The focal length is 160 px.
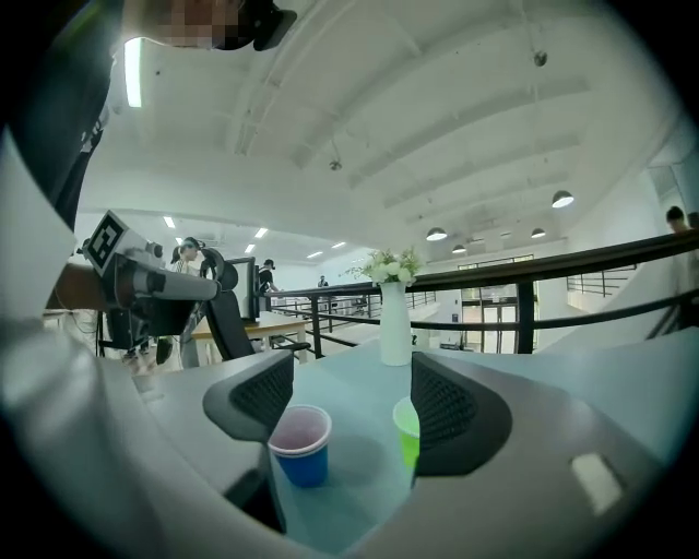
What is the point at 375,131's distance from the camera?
2.39 metres

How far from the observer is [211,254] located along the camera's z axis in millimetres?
521

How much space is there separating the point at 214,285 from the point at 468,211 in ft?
19.90

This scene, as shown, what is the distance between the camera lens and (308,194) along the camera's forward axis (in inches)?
124.10

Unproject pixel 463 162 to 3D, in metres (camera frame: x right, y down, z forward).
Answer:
(2.598, -2.583, 2.932)

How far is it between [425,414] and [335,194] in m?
4.04

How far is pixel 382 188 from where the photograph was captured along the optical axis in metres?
4.11

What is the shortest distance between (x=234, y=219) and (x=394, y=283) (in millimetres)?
2847

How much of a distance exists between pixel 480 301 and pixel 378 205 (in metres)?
5.40

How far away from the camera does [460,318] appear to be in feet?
19.75

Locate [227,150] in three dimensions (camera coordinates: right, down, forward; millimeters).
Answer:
(-2134, -2145, 2045)

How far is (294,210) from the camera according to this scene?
9.764ft

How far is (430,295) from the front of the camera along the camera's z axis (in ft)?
21.74

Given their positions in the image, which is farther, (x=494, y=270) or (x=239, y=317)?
(x=239, y=317)

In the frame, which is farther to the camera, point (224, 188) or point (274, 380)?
point (224, 188)

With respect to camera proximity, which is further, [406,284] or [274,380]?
[406,284]

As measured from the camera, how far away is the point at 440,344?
6.04 m
